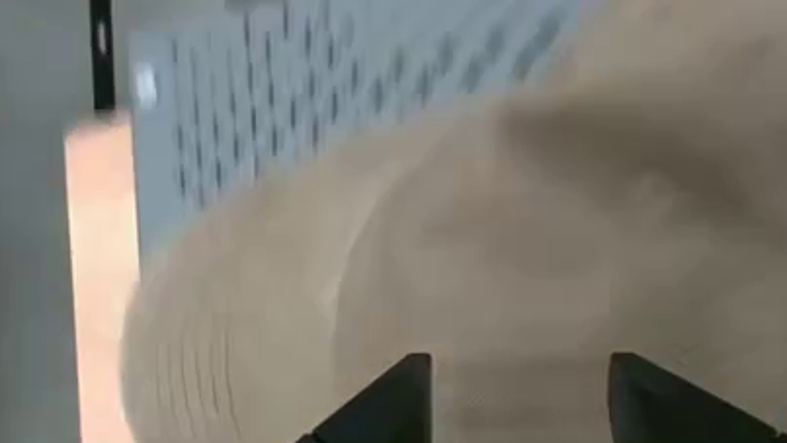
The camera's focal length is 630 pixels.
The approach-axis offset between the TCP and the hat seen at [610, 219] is 0.071 m.
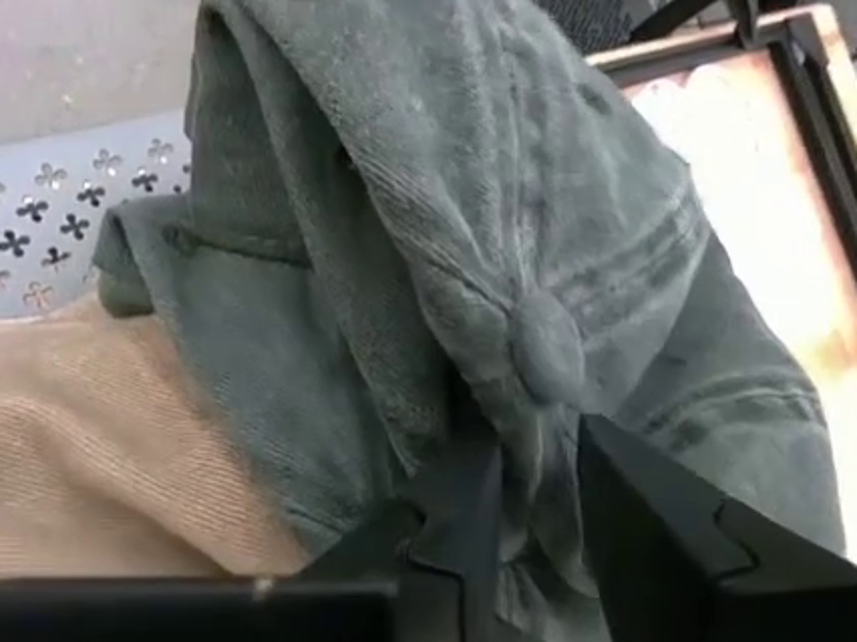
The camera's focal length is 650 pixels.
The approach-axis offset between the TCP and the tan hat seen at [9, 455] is 0.014 m.
